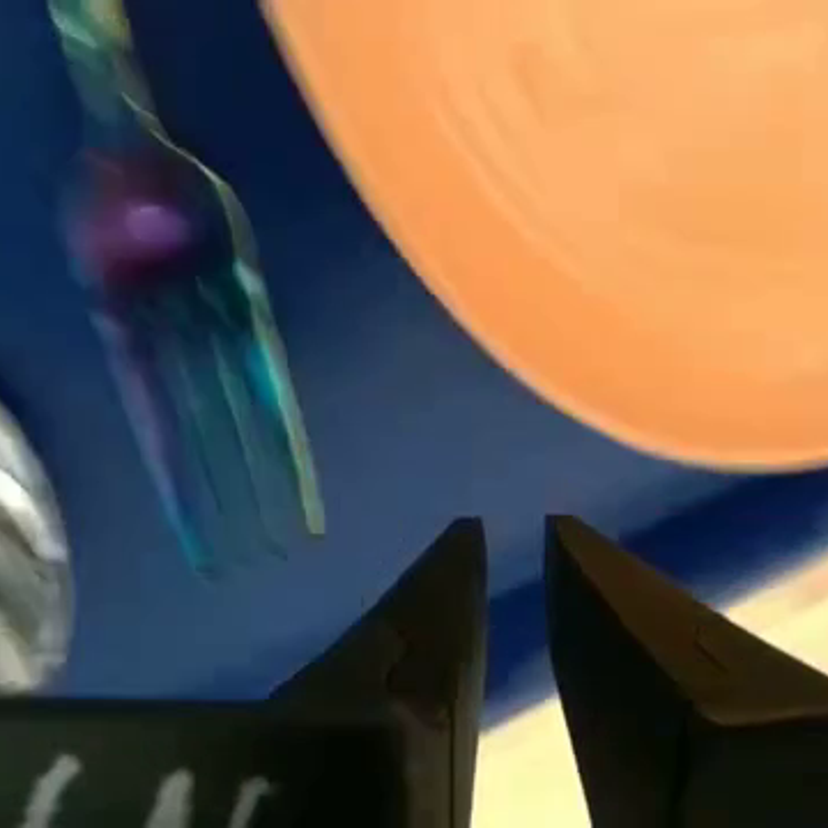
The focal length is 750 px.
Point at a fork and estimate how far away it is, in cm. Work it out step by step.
Pixel: (196, 415)
Opposite edges: (92, 304), (254, 243)
Apparent span = sqrt((254 - 92)**2 + (304 - 243)**2) = 173 px
Real span ~ 2.8 cm
Depth = focal length * real span / apparent span = 750 * 2.8 / 173 = 12.1 cm
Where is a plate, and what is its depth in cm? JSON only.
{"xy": [737, 208], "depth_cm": 15.1}
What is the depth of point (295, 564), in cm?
15.7
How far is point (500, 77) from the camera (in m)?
0.128
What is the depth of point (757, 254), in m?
0.155
